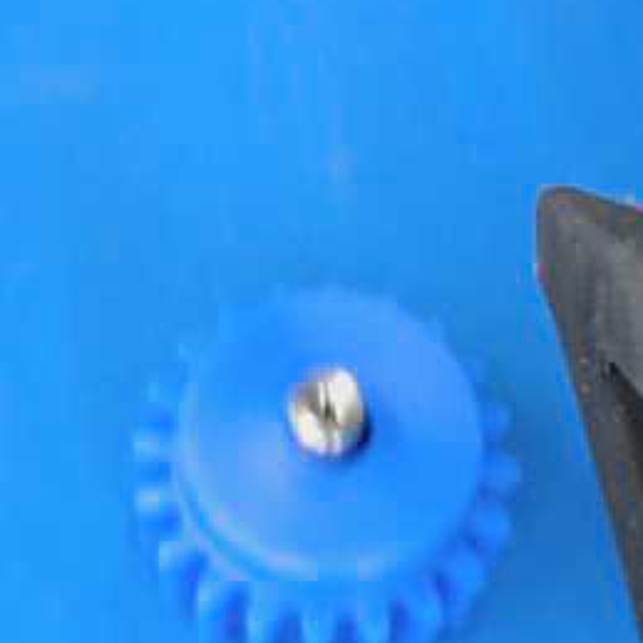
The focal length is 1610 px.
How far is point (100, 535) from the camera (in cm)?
28.8
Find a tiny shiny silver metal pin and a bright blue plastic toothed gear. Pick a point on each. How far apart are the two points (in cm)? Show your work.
Tiny shiny silver metal pin: at (328, 408), depth ~ 24.9 cm
Bright blue plastic toothed gear: at (326, 482), depth ~ 24.8 cm
Gap across the image ~ 1.1 cm
Depth gap = 24.9 - 24.8 = 0.1 cm
Distance = sqrt(gap across the image**2 + depth gap**2) = sqrt(1.1**2 + 0.1**2) = 1.1 cm
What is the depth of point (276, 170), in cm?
32.7
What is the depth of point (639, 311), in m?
0.133
